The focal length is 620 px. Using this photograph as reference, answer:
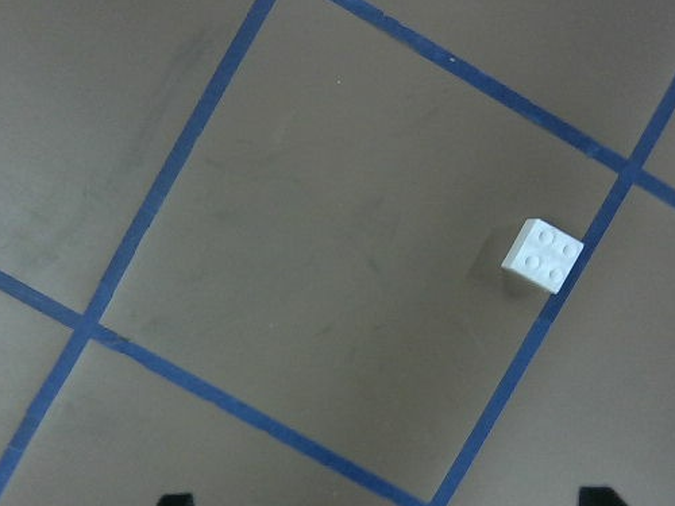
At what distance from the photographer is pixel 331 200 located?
0.367 meters

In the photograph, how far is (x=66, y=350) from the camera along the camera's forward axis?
0.364 metres

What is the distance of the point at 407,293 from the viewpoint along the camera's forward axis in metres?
0.371

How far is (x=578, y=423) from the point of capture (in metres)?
0.377

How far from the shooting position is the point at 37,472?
366mm

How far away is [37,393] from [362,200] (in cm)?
22.2

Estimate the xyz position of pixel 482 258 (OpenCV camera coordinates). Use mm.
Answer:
(87, 3, 372)

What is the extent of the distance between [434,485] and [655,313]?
0.171 m

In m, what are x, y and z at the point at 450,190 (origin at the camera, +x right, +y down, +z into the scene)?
(0.066, -0.037, 0.369)

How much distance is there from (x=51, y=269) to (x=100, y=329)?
4.5 cm

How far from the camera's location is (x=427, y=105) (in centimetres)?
36.7

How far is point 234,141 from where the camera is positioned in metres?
0.363

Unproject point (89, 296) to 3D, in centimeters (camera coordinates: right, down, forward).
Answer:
(-14.4, 2.5, 36.3)

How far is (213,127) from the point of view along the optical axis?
1.189 feet

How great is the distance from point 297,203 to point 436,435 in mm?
163

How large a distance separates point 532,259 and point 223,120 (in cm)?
19.3

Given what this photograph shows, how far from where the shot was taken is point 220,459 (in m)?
0.370

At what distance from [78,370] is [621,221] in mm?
334
